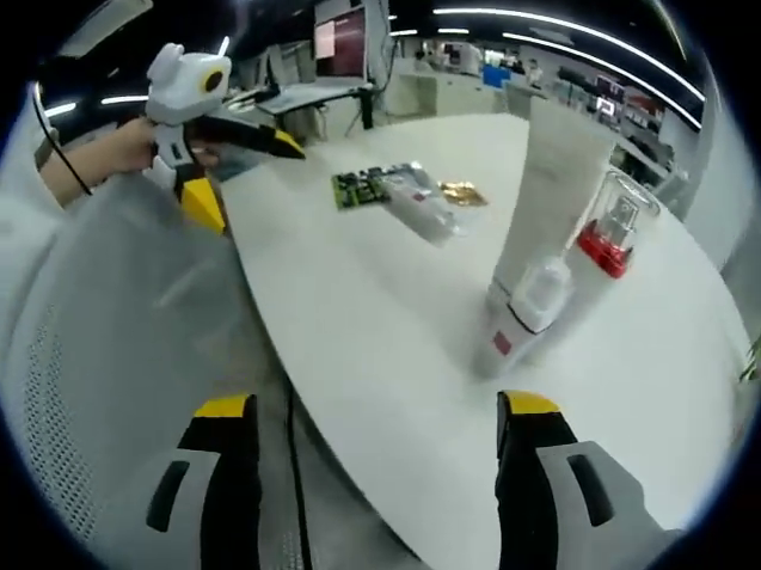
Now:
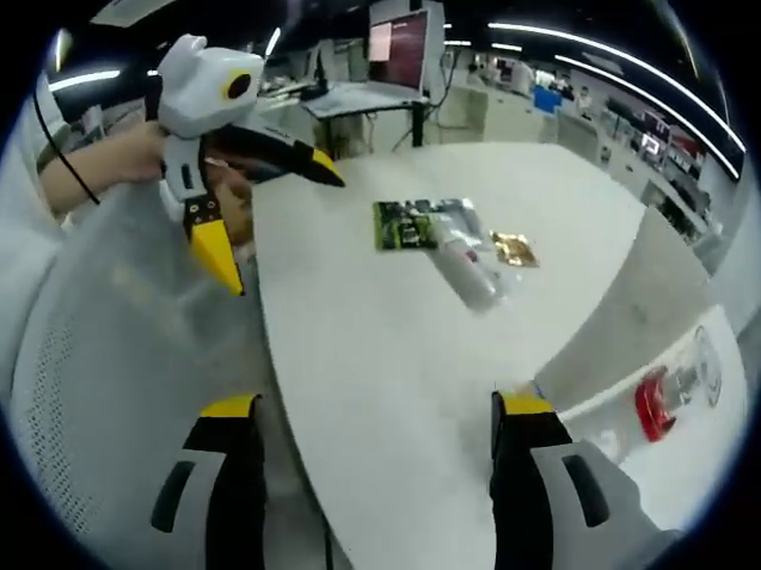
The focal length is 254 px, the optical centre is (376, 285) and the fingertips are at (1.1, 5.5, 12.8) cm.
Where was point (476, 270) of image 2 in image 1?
[427, 208]
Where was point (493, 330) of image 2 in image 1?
[452, 257]
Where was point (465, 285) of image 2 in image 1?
[418, 222]
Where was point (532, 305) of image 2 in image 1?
[484, 233]
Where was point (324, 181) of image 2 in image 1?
[287, 155]
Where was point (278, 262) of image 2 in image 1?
[254, 235]
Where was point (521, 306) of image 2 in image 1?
[474, 234]
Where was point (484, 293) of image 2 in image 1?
[437, 226]
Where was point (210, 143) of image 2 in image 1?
[191, 133]
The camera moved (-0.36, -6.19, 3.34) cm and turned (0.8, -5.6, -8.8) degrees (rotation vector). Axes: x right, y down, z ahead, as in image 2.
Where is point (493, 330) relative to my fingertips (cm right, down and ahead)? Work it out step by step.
Match in image 1: (452, 257)
Lens distortion: too large to triangulate
Depth by eye ≈ 23.8 cm
Right of the camera ≈ 12.1 cm
Down from the camera ≈ 4.6 cm
From the fingertips = (right, down, depth) - fingertips = (12.1, 4.6, 23.8) - (1.1, 5.5, 12.8) = (11.0, -0.9, 11.0) cm
Would closing now pinch that exact spot? no
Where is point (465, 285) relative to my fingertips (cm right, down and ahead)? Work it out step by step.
Match in image 1: (418, 222)
Lens distortion: small
Without the rotation = (418, 222) rotated by (-0.8, 5.6, 8.8) degrees = (453, 234)
Parallax in y = 234 - 285 = -51 px
Pixels from centre = 234 - 285 = -51 px
Depth = (focal length · move down - pixels from centre · move ahead) / parallax = (254 · (-6.19) - (-51) · 3.34) / (-51) = (-1572.26 - (-170.34)) / (-51) = -1401.92 / (-51) = 27.5 cm
Right of the camera ≈ 10.1 cm
Down from the camera ≈ -0.1 cm
From the fingertips = (right, down, depth) - fingertips = (10.1, -0.1, 27.5) - (1.1, 5.5, 12.8) = (9.0, -5.6, 14.7) cm
Would closing now pinch that exact spot? no
